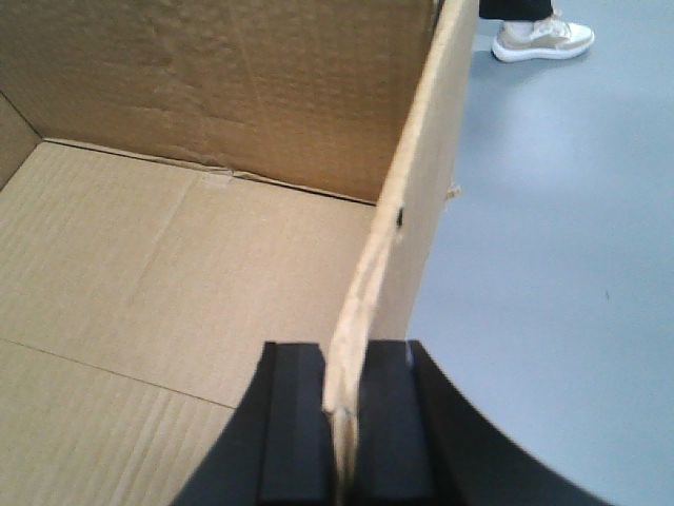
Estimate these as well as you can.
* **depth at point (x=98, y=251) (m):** 0.35
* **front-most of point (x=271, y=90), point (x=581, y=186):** point (x=271, y=90)
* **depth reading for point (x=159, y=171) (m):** 0.35
